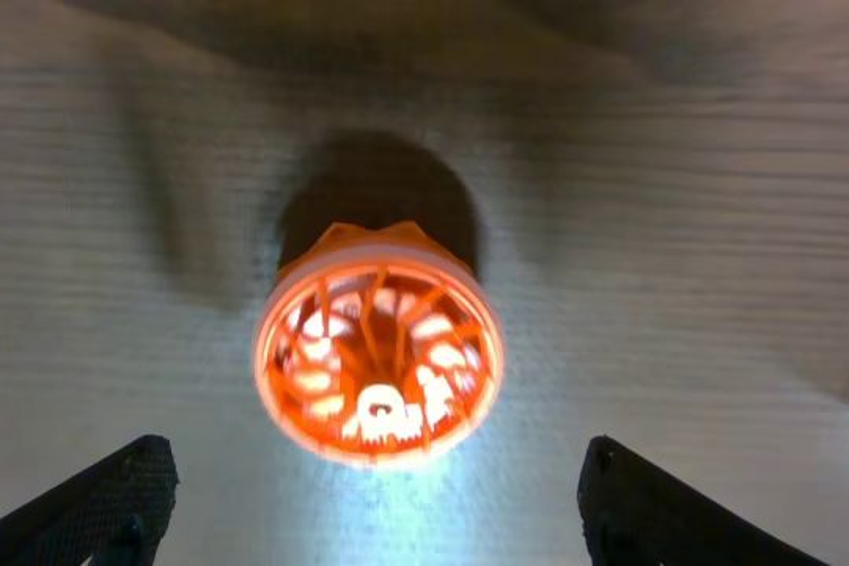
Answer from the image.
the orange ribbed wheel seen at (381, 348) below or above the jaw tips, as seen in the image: Above.
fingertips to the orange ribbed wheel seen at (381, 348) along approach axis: 13 mm.
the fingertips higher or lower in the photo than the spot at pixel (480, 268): Lower.
